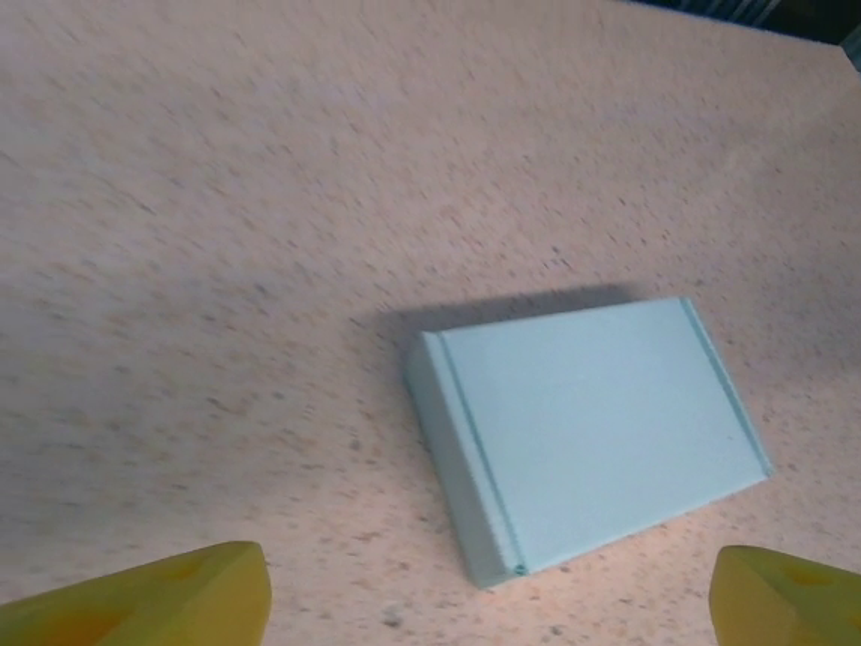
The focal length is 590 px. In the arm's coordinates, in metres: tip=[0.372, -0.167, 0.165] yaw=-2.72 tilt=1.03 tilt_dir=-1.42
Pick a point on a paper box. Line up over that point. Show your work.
Paper box: at (586, 428)
Going straight down, the gripper lands at: (321, 628)
Error right in the picture ~ 0.094 m
Error up in the picture ~ 0.080 m
Picture right, in the arm's axes = (cos(yaw), sin(yaw)) = (cos(-2.72), sin(-2.72)) = (-0.912, -0.409)
Picture up, in the arm's axes = (-sin(yaw), cos(yaw)) = (0.409, -0.912)
Move = error right * picture right + error up * picture up = 0.094 * (-0.912, -0.409) + 0.080 * (0.409, -0.912) = (-0.053, -0.111) m
Target = tip + move = (0.372, -0.167) + (-0.053, -0.111) = (0.319, -0.278) m
Length of the move = sqrt((-0.053)**2 + (-0.111)**2) = 0.123 m
Lined up before moving (within 0.02 m)? 0.123 >= 0.02, so no
